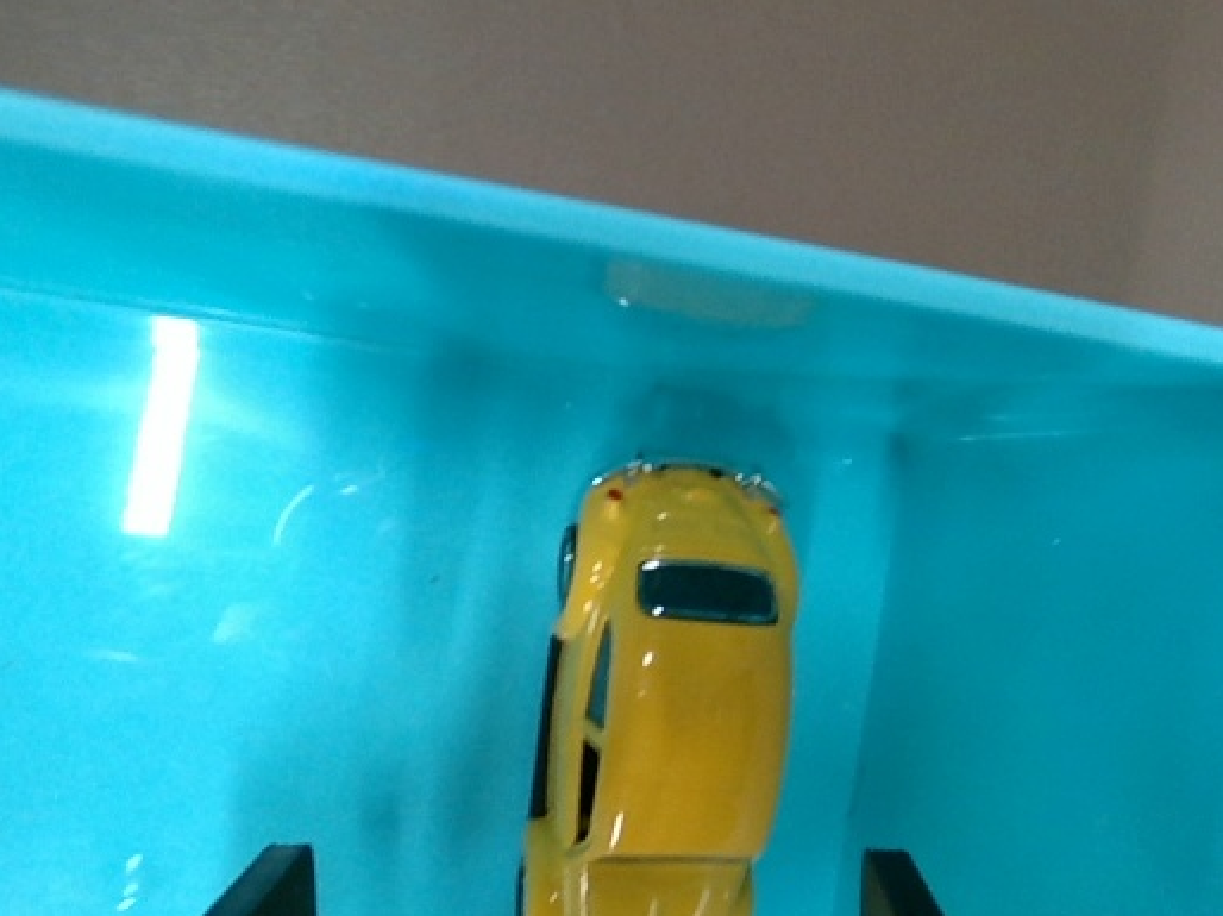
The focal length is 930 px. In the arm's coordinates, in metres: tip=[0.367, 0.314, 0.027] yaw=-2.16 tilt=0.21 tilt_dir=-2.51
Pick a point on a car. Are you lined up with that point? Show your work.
Car: pixel (660, 762)
Where the gripper would land: (591, 868)
Offset right in the image: about 0.011 m
Offset up in the image: about 0.024 m
Image right, in the arm's axes = (cos(yaw), sin(yaw)) = (cos(-2.16), sin(-2.16)) = (-0.556, -0.831)
Image up, in the arm's axes = (-sin(yaw), cos(yaw)) = (0.831, -0.556)
Move = offset right * image right + offset up * image up = 0.011 * (-0.556, -0.831) + 0.024 * (0.831, -0.556) = (0.014, -0.022) m
Target = tip + move = (0.367, 0.314) + (0.014, -0.022) = (0.381, 0.292) m
Distance to move = sqrt(0.014^2 + (-0.022)^2) = 0.026 m
Lined up (within 0.02 m)? 0.026 >= 0.02, so no
